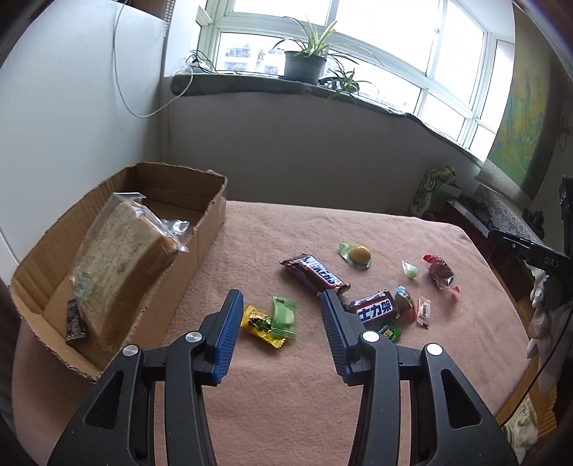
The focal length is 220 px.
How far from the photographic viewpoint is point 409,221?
1.304 ft

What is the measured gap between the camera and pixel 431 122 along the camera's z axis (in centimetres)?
137.8

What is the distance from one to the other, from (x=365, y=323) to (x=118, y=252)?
0.227m

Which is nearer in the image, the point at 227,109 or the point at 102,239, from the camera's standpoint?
the point at 102,239

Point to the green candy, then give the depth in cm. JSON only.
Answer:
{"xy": [284, 317], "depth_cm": 19.7}

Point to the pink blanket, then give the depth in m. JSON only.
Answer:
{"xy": [286, 394], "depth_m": 0.146}

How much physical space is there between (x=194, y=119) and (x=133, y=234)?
1.999ft

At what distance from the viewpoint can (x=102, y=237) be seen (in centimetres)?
13.8

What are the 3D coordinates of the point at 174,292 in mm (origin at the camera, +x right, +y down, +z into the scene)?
(-93, 46, 170)

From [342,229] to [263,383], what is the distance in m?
0.247

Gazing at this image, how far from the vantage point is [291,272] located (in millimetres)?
249

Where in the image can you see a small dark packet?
(76, 324)

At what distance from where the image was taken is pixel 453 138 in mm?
1482

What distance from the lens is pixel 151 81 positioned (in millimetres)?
422

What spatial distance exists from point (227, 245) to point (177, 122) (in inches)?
22.40

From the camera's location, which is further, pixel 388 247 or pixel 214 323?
pixel 388 247

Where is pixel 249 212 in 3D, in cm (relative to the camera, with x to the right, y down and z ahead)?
(-4.8, -3.8, 31.8)

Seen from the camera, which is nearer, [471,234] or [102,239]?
[102,239]

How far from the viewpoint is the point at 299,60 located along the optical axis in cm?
55.0

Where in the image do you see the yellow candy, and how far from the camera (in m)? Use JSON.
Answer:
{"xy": [256, 322], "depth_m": 0.186}

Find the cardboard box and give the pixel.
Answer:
[201, 247]

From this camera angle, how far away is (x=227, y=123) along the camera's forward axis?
61.5 centimetres
